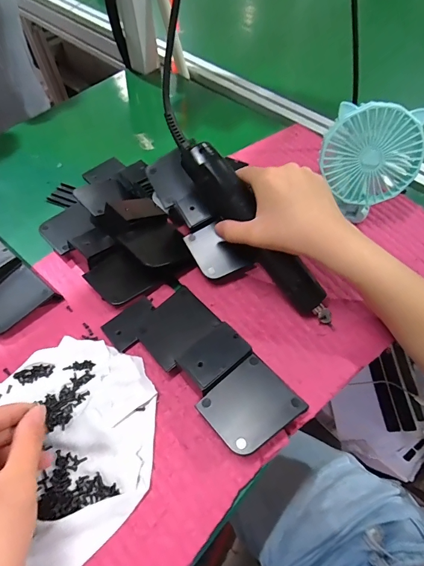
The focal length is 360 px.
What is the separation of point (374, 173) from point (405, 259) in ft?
0.344

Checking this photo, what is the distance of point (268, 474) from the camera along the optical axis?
48.6 cm

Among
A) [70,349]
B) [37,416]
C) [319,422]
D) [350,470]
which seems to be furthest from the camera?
[319,422]

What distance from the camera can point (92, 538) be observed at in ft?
0.898

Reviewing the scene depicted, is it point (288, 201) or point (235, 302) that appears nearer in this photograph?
point (288, 201)

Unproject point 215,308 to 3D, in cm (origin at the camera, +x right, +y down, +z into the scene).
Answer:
(0.4, 2.7, 38.1)

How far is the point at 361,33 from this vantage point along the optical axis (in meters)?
1.181

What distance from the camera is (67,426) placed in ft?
1.031

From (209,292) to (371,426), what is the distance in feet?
2.473

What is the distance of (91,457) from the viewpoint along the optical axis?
11.89 inches

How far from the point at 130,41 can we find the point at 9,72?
0.252 m

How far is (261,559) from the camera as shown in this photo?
47.7 cm

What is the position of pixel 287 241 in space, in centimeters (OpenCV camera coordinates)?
(6.6, -3.6, 31.5)

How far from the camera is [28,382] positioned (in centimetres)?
33.8

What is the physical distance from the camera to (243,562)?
52.9 cm

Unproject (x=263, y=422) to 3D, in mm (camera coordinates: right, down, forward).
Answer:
(42, 113, 291)

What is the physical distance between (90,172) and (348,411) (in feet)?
2.734

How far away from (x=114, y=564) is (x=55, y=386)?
15.1cm

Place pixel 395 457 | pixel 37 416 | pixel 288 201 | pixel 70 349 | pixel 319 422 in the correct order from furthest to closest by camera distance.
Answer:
1. pixel 319 422
2. pixel 395 457
3. pixel 70 349
4. pixel 288 201
5. pixel 37 416

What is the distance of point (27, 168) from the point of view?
523 millimetres

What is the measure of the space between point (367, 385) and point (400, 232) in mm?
653

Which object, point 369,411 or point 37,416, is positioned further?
point 369,411

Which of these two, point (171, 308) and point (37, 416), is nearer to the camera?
point (37, 416)
